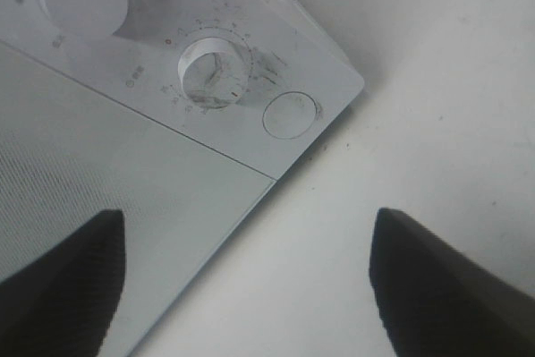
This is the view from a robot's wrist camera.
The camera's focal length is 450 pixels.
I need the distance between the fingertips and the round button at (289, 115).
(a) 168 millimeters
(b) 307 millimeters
(a)
